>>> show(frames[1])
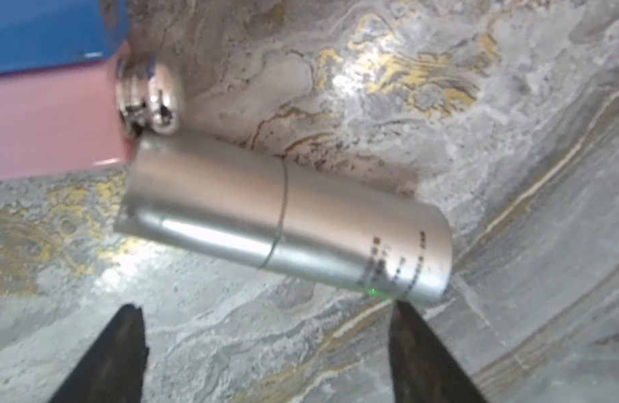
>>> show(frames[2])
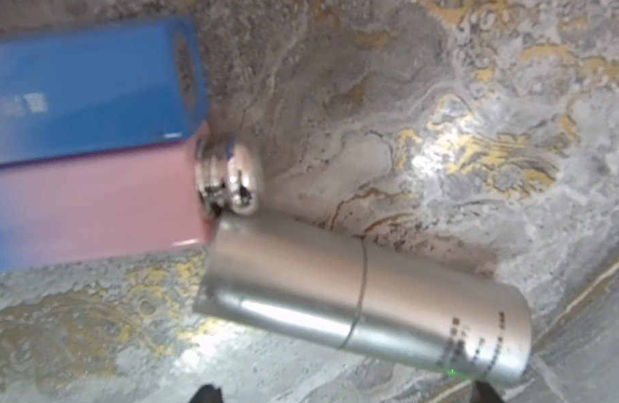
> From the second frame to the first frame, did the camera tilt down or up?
down
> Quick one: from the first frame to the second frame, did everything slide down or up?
down
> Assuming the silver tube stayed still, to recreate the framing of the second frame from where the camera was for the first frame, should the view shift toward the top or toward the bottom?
toward the top
